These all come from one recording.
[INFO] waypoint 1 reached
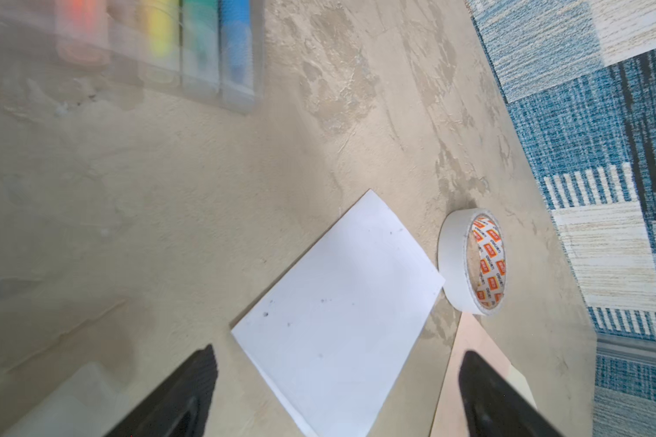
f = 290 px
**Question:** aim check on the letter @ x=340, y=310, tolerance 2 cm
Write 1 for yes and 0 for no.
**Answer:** 0

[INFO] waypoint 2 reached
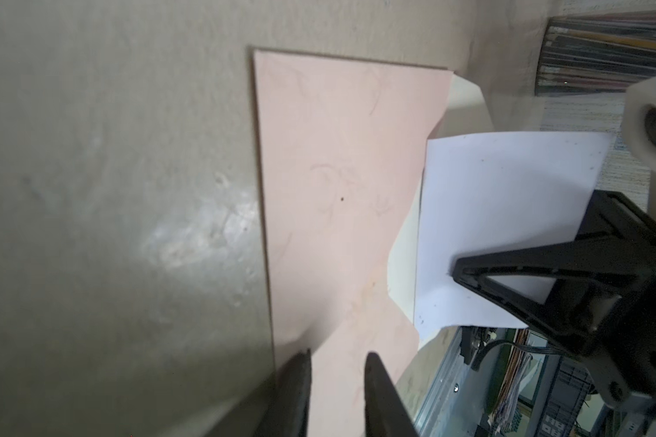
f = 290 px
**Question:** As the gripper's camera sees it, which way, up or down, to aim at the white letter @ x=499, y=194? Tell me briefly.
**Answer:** Needs to go up.

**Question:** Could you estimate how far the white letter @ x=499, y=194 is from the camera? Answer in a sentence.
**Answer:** It's 14.6 cm away.

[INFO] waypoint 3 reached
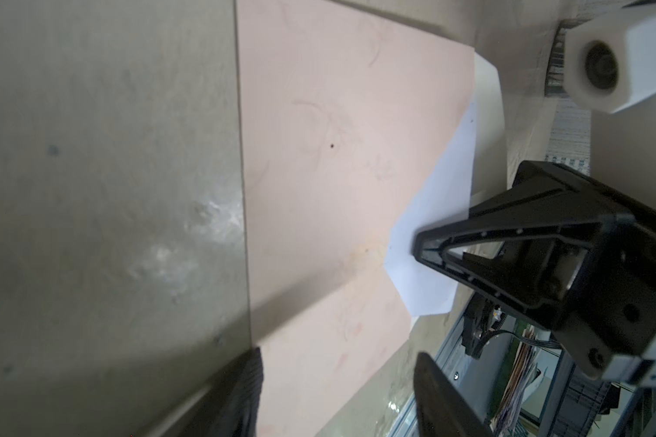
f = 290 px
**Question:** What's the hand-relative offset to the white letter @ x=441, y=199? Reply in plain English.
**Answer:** Estimate: 5.7 cm to the right, 2.0 cm up and 7.5 cm forward.

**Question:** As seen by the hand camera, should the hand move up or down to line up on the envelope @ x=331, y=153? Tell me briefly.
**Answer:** In the picture, up.

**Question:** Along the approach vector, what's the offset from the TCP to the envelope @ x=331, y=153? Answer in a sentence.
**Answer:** That'd be 3.1 cm.

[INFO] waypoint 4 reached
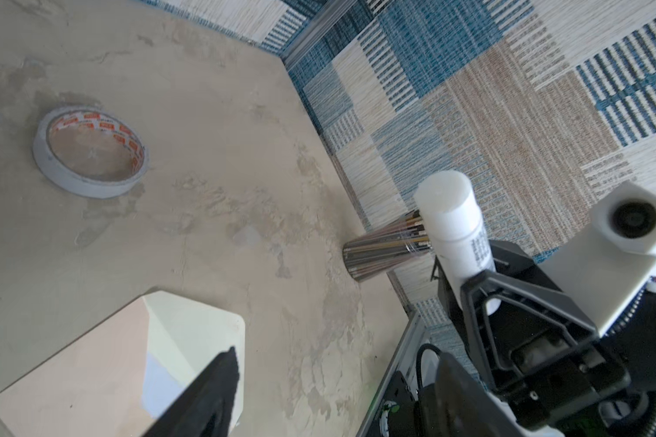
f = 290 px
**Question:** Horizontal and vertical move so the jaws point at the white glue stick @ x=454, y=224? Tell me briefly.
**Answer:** Just 5.1 cm to the right and 2.5 cm up.

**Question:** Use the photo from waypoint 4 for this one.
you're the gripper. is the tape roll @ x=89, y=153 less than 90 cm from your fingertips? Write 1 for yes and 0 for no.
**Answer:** 1

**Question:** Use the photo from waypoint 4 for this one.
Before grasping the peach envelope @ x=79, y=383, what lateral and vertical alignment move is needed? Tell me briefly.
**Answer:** 20.4 cm to the left and 14.0 cm down.

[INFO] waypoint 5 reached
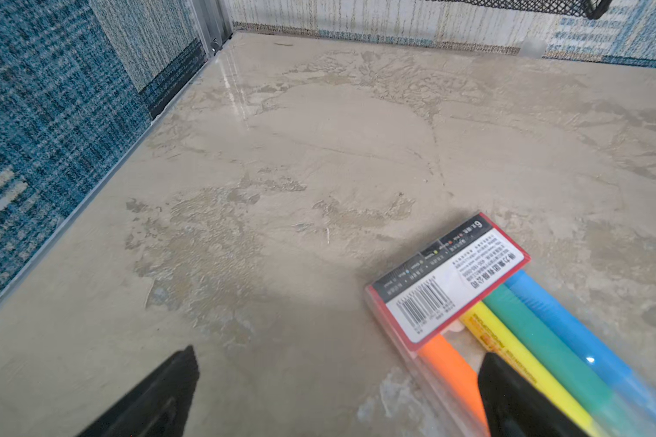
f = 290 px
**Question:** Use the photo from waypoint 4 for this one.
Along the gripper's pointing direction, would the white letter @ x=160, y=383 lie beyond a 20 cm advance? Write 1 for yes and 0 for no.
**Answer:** 0

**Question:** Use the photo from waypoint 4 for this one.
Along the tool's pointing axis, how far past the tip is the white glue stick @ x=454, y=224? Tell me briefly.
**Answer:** Approx. 4.3 cm.

